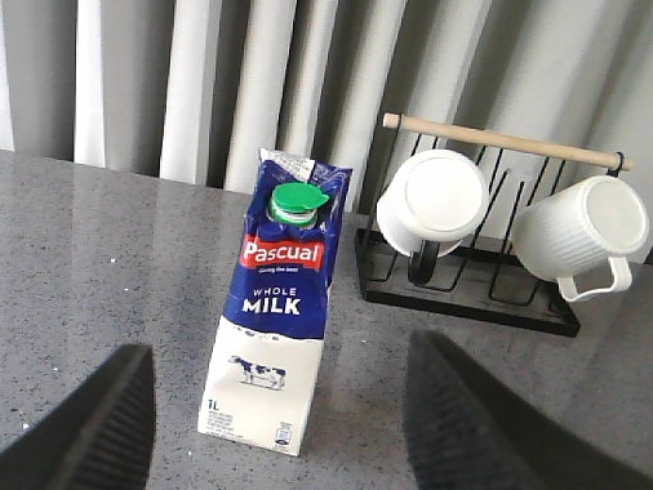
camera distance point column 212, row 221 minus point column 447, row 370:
62.5 centimeters
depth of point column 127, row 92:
74.6 centimeters
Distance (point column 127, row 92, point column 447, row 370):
72.4 centimeters
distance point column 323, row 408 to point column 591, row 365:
29.2 centimeters
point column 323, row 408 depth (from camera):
51.3 centimeters
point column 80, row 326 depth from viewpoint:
53.0 centimeters
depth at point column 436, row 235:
57.0 centimeters
